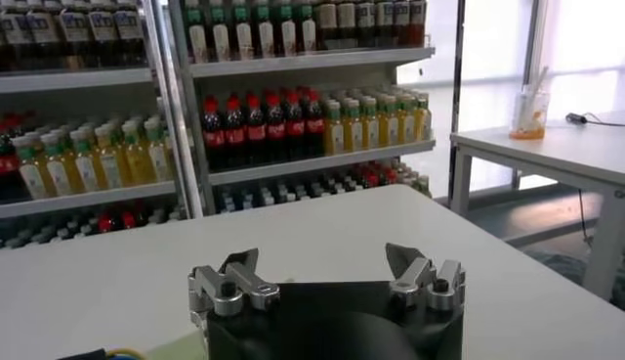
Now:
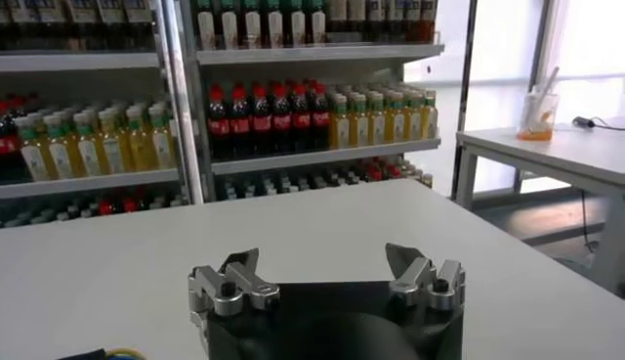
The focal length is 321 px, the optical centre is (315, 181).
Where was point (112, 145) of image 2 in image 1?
[109, 160]
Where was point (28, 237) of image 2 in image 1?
[27, 259]
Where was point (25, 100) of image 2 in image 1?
[23, 119]
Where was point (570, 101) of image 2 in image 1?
[565, 96]
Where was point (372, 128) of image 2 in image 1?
[366, 133]
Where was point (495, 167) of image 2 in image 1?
[492, 166]
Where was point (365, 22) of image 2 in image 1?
[355, 28]
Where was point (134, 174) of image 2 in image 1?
[132, 188]
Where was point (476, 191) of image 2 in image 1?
[472, 190]
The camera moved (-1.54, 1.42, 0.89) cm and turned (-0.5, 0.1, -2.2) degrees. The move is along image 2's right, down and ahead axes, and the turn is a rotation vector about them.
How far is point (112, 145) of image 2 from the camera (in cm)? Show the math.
Match in image 1: (109, 160)
Lens distortion: small
With the camera's turn undone = (109, 160) rotated by (0.5, -0.1, 2.2) degrees = (109, 149)
Parallax in y = 149 - 145 = 4 px, too small to triangulate
Depth: about 101.9 cm
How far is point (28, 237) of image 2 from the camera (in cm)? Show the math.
Match in image 1: (27, 259)
Lens distortion: small
With the camera's turn undone = (27, 259) rotated by (0.5, -0.1, 2.2) degrees = (24, 245)
Parallax in y = 245 - 237 = 8 px, too small to triangulate
Depth: about 49.3 cm
